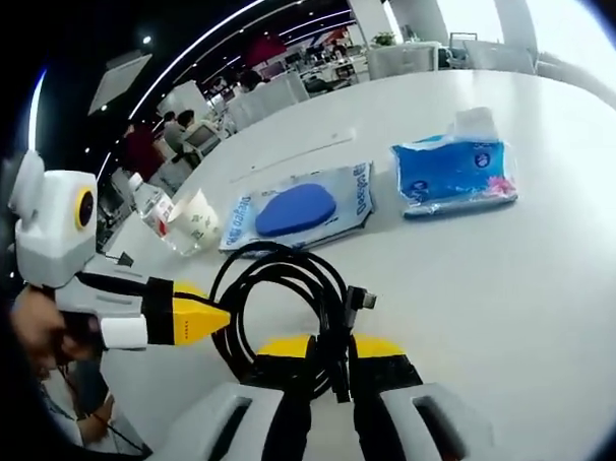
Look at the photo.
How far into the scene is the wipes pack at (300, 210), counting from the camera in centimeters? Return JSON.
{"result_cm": 26.7}
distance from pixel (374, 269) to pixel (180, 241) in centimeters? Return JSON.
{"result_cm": 32.1}
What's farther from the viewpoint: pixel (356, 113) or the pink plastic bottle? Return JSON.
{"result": null}
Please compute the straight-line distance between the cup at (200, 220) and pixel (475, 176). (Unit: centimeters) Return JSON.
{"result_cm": 36.2}
